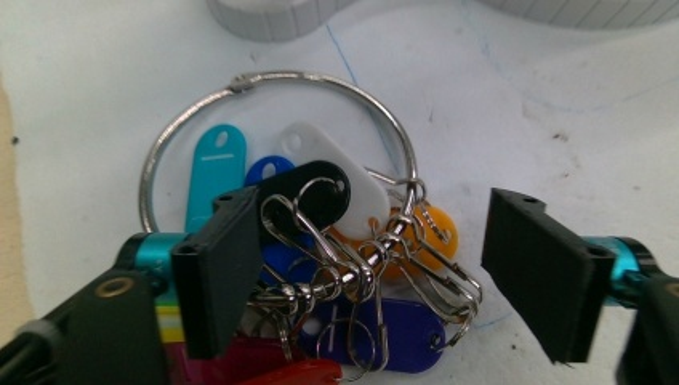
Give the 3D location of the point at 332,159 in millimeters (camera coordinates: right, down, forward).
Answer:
(-2, -11, 114)

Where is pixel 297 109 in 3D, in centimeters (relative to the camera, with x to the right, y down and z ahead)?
(-1.6, -3.1, 13.2)

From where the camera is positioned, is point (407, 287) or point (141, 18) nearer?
point (407, 287)

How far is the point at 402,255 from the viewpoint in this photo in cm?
10.7

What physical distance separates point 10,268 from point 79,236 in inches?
1.06

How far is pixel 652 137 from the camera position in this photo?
0.126 meters

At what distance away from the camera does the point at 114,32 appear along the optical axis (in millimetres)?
144

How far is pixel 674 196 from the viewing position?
12.1 centimetres

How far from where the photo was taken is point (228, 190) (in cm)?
11.9

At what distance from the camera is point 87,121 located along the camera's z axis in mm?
135

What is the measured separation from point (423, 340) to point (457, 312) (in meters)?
0.014

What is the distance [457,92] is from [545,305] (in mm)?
88

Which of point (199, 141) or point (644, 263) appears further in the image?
point (199, 141)

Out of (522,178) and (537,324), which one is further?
(522,178)

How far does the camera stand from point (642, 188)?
0.399 ft

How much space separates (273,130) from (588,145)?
0.381ft

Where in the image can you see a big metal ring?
(242, 82)

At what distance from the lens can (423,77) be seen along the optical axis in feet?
0.441
